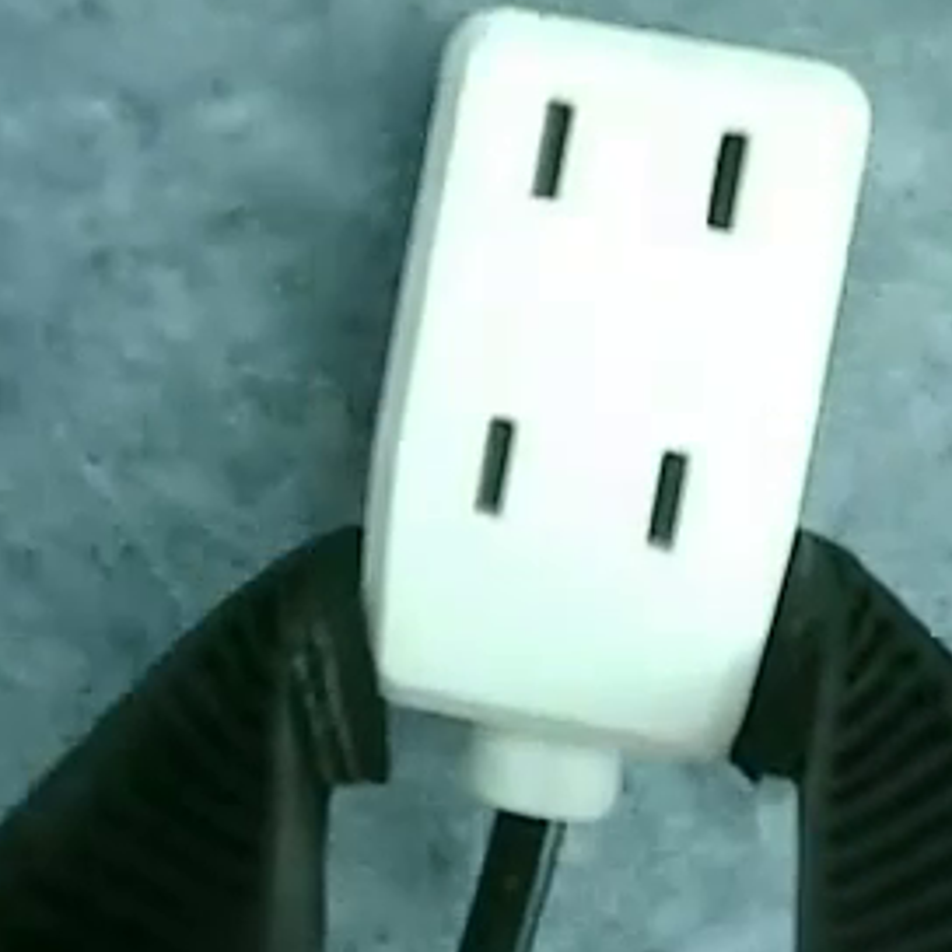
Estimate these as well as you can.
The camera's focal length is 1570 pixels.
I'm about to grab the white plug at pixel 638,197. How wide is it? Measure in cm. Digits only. 3.1
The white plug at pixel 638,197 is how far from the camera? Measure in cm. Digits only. 11.1
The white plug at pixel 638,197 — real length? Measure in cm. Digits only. 5.9
